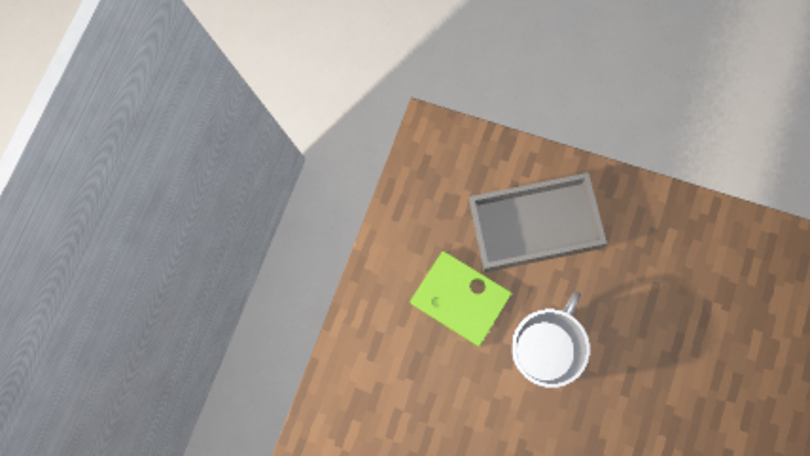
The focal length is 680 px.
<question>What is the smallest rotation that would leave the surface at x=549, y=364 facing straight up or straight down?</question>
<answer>0°</answer>
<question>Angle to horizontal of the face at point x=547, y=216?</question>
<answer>0°</answer>
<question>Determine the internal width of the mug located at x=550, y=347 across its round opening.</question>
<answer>9 cm</answer>
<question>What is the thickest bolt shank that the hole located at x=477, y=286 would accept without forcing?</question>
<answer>2 cm</answer>
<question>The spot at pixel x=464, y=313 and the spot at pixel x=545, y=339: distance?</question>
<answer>11 cm</answer>
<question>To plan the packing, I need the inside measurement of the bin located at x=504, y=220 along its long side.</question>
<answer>15 cm</answer>
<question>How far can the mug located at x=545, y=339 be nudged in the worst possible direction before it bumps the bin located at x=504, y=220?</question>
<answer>5 cm</answer>
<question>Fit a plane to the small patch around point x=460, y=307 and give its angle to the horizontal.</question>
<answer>0°</answer>
